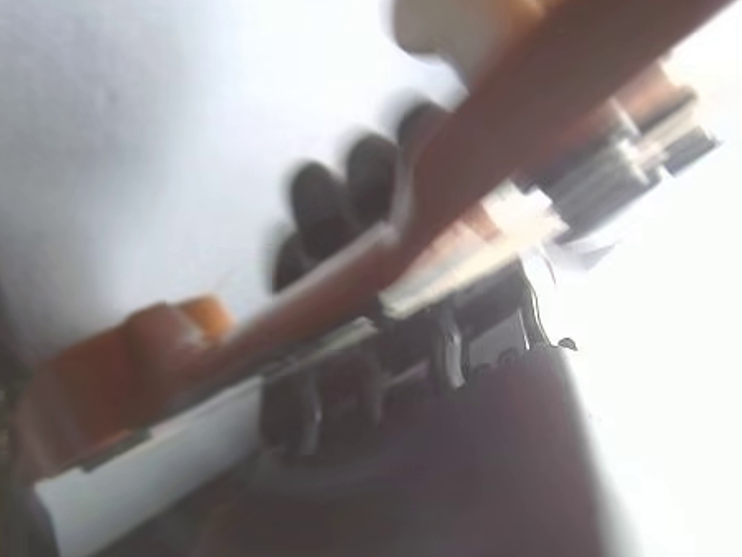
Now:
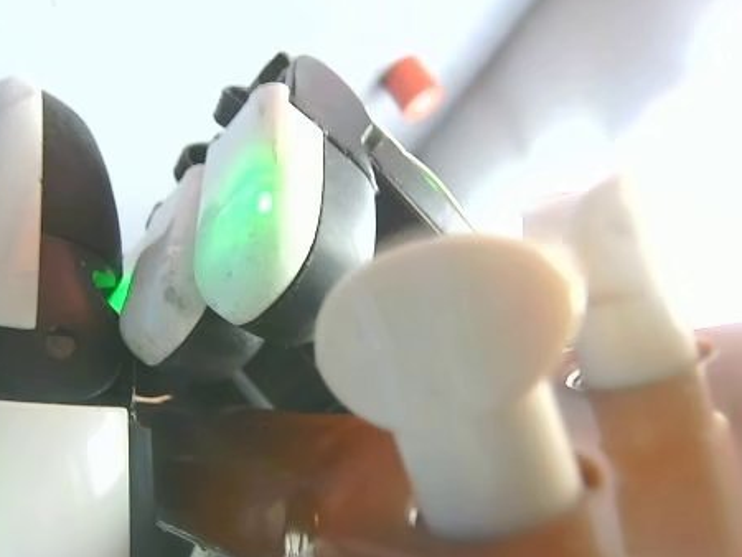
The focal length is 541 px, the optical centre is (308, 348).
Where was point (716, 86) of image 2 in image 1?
[691, 208]
